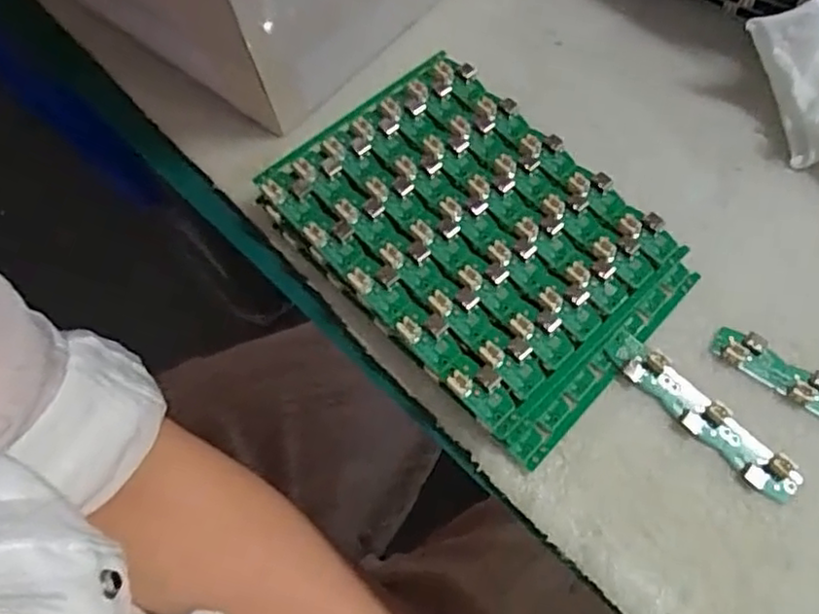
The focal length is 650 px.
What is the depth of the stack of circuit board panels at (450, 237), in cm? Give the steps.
Edges: (341, 117), (615, 376)
Real size ≈ 16.9 cm
Size in pixels = sqrt((615 - 341)^2 + (376 - 117)^2) = 377 px
Distance = focal length * real size / size in pixels = 650 * 16.9 / 377 = 29.1 cm
